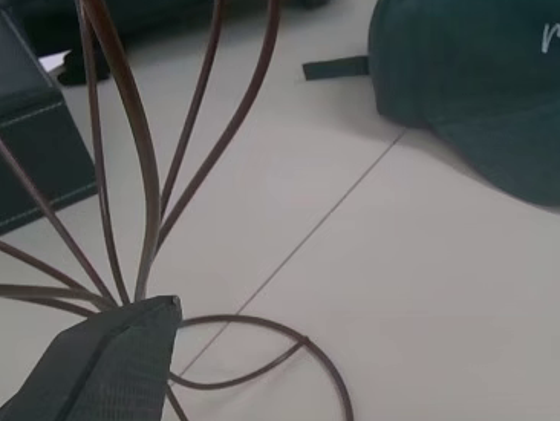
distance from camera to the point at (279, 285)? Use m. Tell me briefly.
The point at (279, 285) is at a depth of 0.348 metres.
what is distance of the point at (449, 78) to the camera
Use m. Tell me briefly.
The point at (449, 78) sits 0.405 metres from the camera.
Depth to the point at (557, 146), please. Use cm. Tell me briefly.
From the viewpoint of this photo, the point at (557, 146) is 37.0 centimetres away.
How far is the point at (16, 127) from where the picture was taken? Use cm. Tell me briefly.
The depth of the point at (16, 127) is 41.0 centimetres.
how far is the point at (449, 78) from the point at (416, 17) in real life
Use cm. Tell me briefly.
The point at (449, 78) lies at a distance from the point at (416, 17) of about 4.7 centimetres.
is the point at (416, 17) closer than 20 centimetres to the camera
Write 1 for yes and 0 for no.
0
